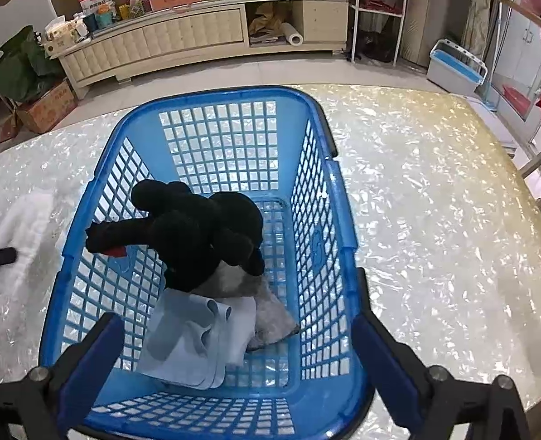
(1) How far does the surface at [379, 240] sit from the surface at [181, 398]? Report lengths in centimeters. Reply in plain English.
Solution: From the surface at [181, 398] to the surface at [379, 240] it is 26.0 cm.
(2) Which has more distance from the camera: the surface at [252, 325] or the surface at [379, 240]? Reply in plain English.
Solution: Of the surface at [379, 240] and the surface at [252, 325], the camera is farther from the surface at [379, 240].
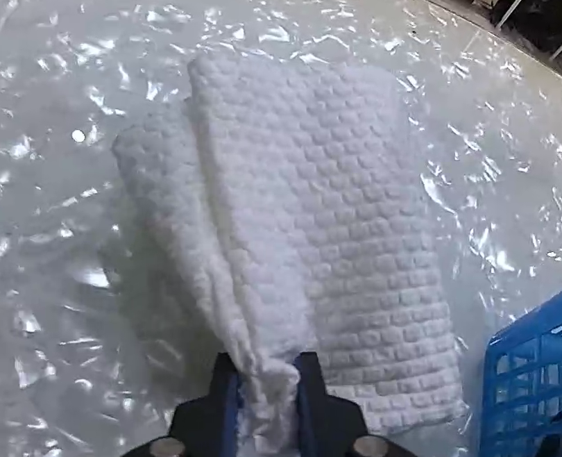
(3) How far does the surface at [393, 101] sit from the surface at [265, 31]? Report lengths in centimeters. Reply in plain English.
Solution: From the surface at [265, 31] to the surface at [393, 101] it is 10.6 cm.
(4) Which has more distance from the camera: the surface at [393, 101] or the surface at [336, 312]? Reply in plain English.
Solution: Of the surface at [336, 312] and the surface at [393, 101], the camera is farther from the surface at [393, 101].
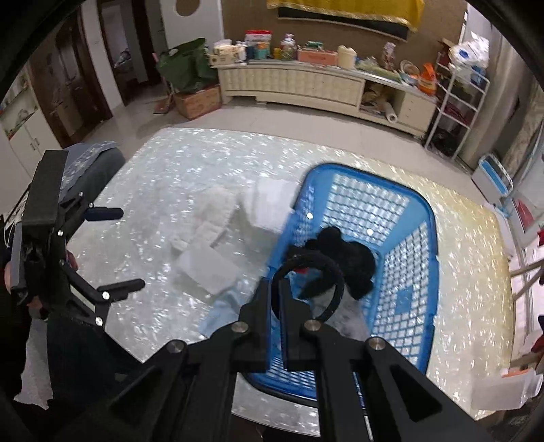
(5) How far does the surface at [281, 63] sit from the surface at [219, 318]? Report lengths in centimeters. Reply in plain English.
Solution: From the surface at [219, 318] to the surface at [281, 63] it is 158.3 cm.
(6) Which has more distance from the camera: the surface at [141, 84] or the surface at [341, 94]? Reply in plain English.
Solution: Of the surface at [341, 94] and the surface at [141, 84], the camera is farther from the surface at [141, 84].
